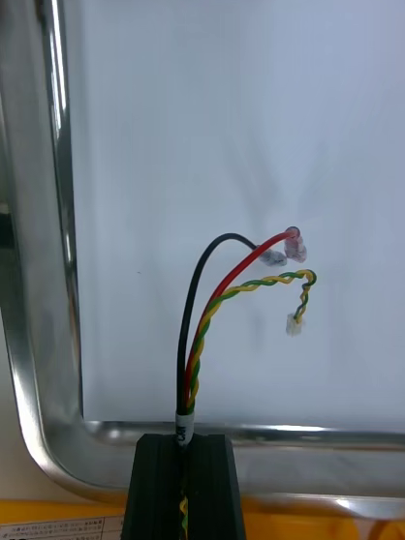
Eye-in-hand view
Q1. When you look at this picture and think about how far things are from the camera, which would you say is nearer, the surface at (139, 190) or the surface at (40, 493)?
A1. The surface at (139, 190).

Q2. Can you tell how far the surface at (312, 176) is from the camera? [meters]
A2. 0.162 metres.

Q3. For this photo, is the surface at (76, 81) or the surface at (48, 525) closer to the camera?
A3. The surface at (76, 81).

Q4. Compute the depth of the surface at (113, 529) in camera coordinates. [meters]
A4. 0.201 metres.

